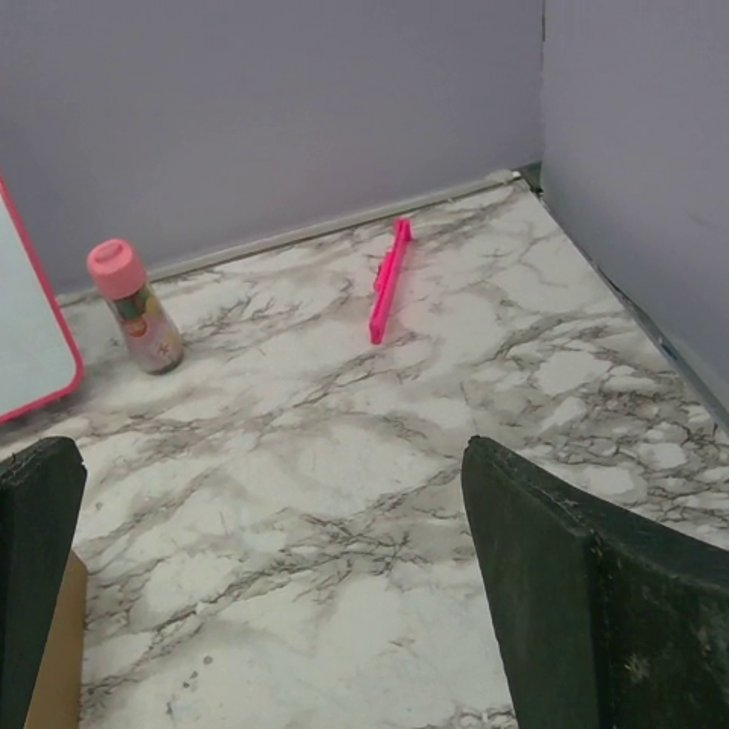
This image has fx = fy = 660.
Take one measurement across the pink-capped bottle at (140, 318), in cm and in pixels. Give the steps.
Real span ≈ 13.3 cm
Endpoints: (103, 242), (167, 371)
Span in pixels = √((167 − 103)² + (371 − 242)²) = 144 px
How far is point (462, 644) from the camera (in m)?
0.390
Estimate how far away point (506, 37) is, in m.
0.637
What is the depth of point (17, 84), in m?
0.600
